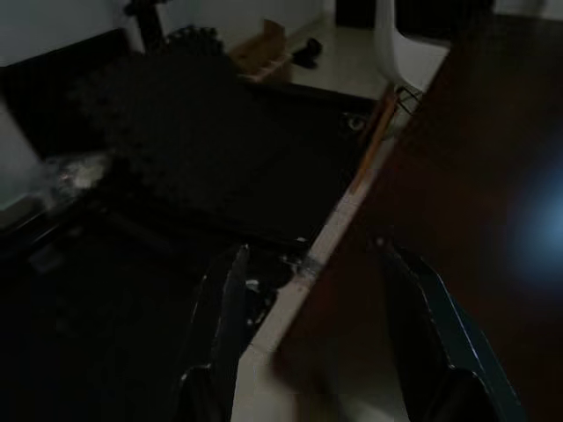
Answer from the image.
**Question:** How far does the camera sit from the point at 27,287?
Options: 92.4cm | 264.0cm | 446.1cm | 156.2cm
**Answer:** 92.4cm

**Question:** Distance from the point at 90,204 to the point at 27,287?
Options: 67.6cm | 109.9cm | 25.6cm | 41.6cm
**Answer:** 25.6cm

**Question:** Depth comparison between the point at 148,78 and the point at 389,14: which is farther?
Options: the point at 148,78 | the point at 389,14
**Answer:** the point at 148,78

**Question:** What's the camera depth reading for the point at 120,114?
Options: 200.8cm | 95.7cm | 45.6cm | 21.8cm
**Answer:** 95.7cm

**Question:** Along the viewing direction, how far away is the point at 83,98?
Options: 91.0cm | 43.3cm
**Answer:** 91.0cm

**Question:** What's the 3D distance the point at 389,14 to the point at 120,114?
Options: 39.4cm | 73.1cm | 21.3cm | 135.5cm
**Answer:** 73.1cm

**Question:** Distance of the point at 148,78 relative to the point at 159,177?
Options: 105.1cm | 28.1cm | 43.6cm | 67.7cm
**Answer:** 28.1cm

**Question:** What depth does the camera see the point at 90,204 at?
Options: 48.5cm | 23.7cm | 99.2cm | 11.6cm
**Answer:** 99.2cm

